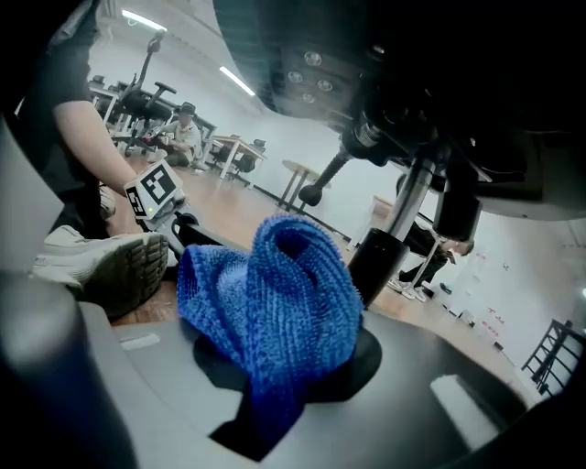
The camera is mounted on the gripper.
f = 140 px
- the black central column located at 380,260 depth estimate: 0.12 meters
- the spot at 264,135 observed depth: 3.22 meters
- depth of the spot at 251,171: 3.26 meters
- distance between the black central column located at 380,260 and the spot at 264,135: 4.07 meters
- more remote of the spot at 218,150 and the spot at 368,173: the spot at 218,150
